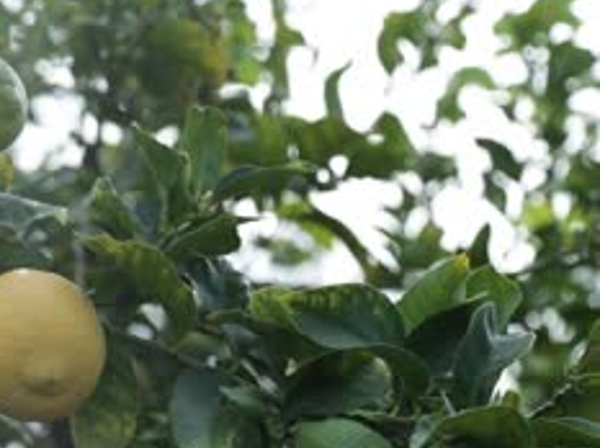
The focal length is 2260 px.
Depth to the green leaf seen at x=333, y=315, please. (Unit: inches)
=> Roughly 42.1 in from the viewpoint.
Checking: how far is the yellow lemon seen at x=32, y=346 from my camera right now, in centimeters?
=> Looks like 109.3 cm.
